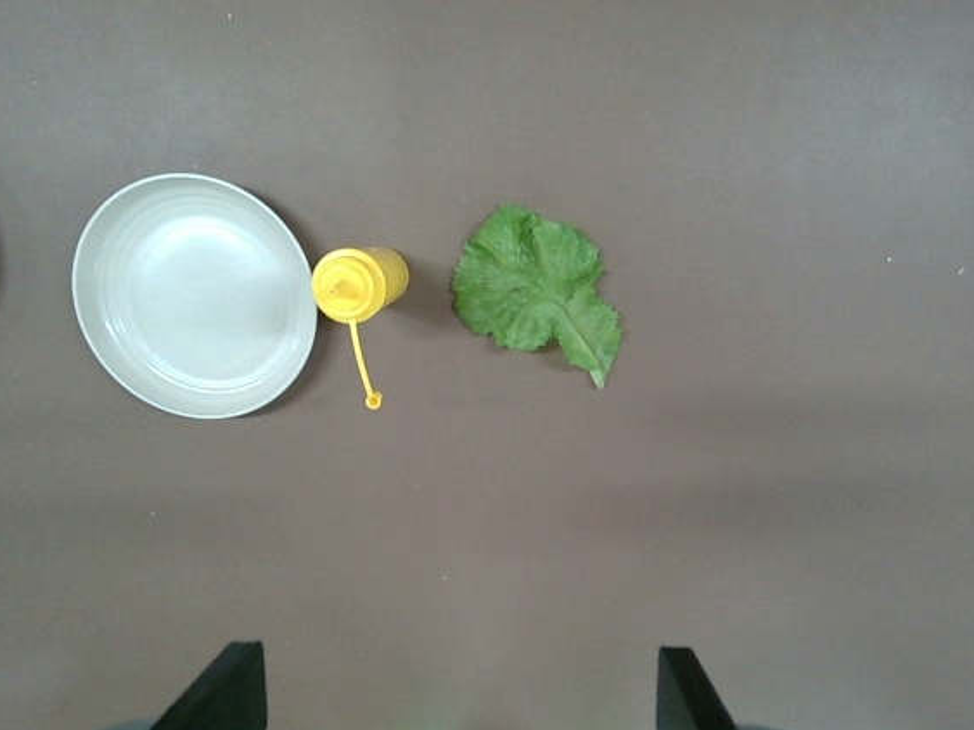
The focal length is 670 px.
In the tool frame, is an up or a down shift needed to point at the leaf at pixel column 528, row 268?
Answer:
up
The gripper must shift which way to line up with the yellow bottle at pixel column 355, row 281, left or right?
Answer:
left
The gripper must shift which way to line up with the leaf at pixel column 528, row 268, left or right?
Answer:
right
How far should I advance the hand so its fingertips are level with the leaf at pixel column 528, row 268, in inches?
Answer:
16.0 inches
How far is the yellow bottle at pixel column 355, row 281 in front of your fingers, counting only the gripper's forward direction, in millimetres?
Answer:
267 millimetres
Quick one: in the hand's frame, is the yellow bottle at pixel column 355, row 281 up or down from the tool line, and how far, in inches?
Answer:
up: 4.5 inches
